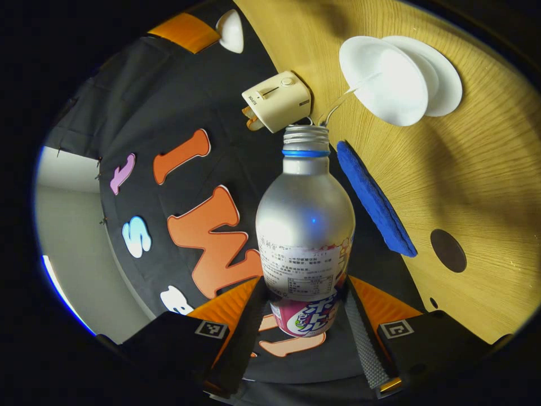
**Question:** Depth reading at the spot at pixel (158,242)? Report lengths in centimetres.
**Answer:** Roughly 57.6 cm.

**Question:** For this image, determine the depth of the spot at pixel (276,231). Report lengths in centimetres.
**Answer:** I'd estimate 8.5 cm.

**Question:** Along the viewing direction, how far away is the spot at pixel (207,127)? Report lengths in centimetres.
**Answer:** 56.5 cm, roughly.

**Question:** i need the depth for the spot at pixel (177,155)
Report lengths in centimetres.
**Answer:** 59.7 cm.

